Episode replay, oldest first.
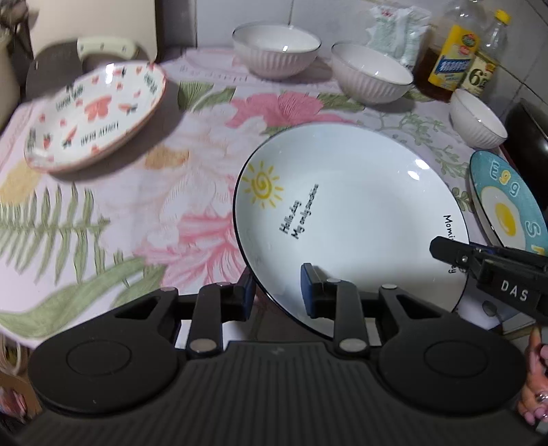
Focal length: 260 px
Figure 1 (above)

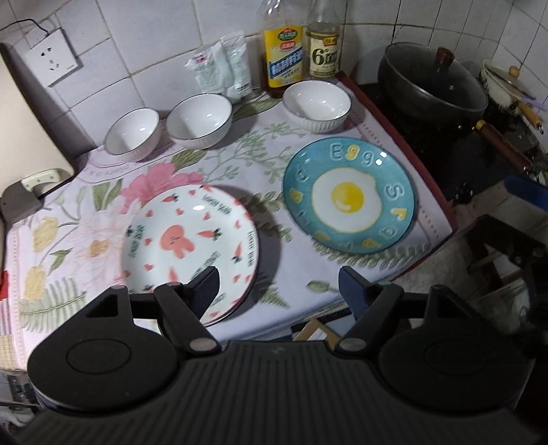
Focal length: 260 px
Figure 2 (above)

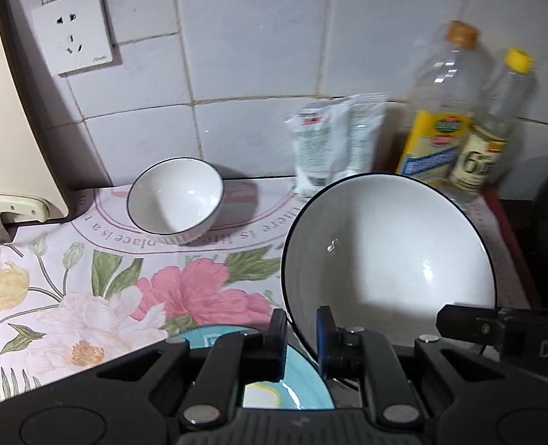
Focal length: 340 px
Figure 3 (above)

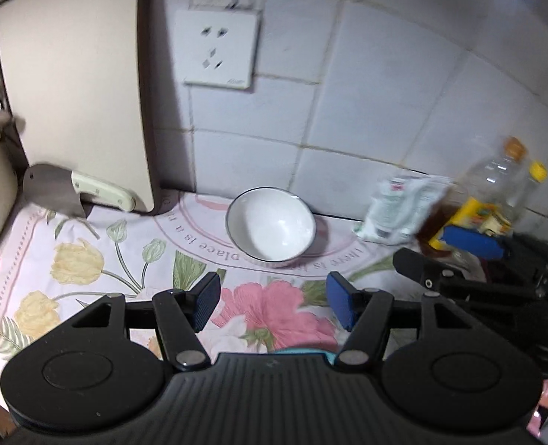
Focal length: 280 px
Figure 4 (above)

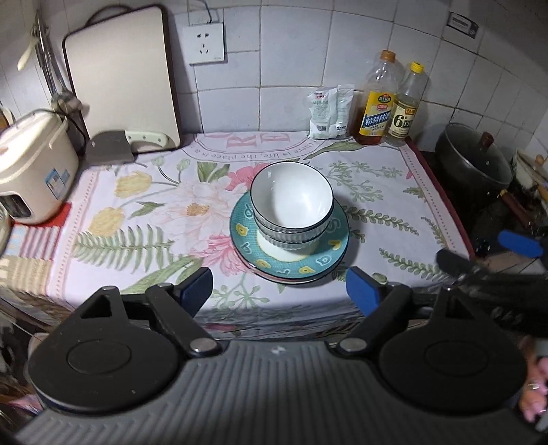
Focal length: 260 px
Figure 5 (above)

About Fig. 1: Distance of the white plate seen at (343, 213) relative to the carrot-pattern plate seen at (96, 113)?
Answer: The segment joining the carrot-pattern plate seen at (96, 113) and the white plate seen at (343, 213) has a length of 31.2 cm.
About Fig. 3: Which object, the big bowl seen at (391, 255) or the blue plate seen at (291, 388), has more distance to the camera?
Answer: Checking the big bowl seen at (391, 255) against the blue plate seen at (291, 388), the farther from the camera turns out to be the blue plate.
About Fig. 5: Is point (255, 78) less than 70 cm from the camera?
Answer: Yep.
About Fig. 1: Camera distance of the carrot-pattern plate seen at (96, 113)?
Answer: The estimated depth of the carrot-pattern plate seen at (96, 113) from the camera is 25.0 cm.
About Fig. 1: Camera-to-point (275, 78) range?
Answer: The distance between the camera and point (275, 78) comes out to 31.9 cm.
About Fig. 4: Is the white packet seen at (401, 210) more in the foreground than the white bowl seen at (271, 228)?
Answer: Yep.
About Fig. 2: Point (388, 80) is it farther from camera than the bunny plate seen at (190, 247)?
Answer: Yep.
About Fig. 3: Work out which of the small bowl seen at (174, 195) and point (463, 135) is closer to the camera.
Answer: The nearer to the camera, of the small bowl seen at (174, 195) and point (463, 135), is point (463, 135).
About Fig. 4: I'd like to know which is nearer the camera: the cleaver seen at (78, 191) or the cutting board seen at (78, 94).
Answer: Comparing the cleaver seen at (78, 191) and the cutting board seen at (78, 94), the smaller distance from the camera belongs to the cutting board.
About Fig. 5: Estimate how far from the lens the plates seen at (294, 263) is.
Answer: The range from the camera to the plates seen at (294, 263) is 40.1 cm.
